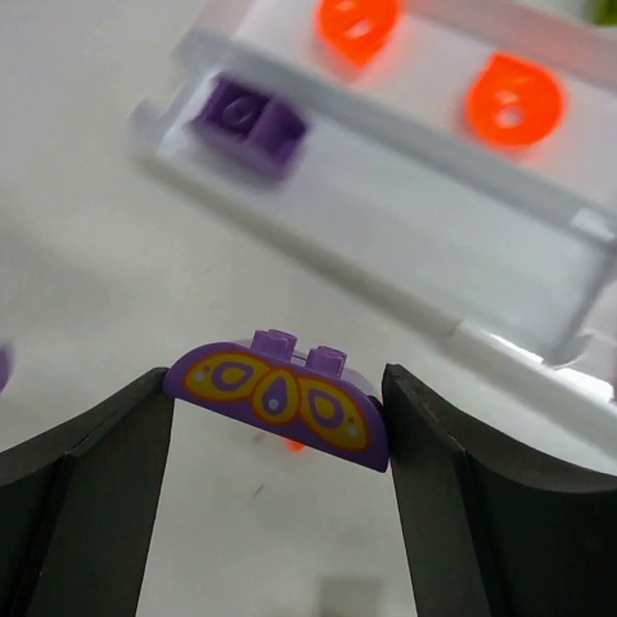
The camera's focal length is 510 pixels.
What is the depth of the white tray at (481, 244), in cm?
24.6
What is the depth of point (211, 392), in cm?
13.5
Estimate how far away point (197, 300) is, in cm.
29.3
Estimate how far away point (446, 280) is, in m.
0.265
